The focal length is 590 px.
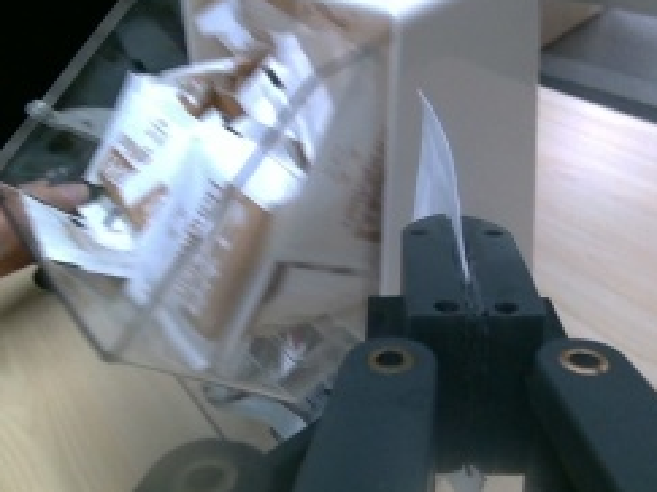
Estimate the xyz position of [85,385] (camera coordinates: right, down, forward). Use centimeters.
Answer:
(-16.8, 9.7, 43.6)

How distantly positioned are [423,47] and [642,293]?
29.6 cm

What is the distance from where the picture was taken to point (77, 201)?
10.23 inches

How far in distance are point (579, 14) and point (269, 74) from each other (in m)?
2.258

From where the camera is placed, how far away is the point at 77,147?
26.0 cm

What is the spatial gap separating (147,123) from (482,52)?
0.134 metres

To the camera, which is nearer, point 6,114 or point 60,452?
point 60,452

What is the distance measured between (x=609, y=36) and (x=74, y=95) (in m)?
2.174

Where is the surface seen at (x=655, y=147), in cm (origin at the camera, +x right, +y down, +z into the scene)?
(28.6, -8.6, 48.0)

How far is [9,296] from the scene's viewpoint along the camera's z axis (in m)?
0.528

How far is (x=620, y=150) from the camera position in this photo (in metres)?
0.489

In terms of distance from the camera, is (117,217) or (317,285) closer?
(317,285)

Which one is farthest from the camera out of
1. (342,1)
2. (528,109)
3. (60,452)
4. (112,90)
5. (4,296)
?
(4,296)

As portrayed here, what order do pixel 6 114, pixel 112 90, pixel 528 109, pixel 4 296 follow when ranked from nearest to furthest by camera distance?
pixel 528 109 → pixel 112 90 → pixel 4 296 → pixel 6 114

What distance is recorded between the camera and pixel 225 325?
0.185 meters

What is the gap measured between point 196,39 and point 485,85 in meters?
0.137

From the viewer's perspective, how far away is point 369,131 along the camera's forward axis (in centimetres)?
17.7

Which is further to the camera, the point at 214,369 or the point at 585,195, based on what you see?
the point at 585,195

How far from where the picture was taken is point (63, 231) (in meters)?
0.232

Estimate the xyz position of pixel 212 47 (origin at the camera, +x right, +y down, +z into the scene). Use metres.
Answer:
(-0.050, -0.087, 0.261)

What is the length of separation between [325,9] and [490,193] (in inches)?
3.59

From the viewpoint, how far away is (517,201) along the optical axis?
0.238 meters

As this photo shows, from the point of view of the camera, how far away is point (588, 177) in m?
0.474
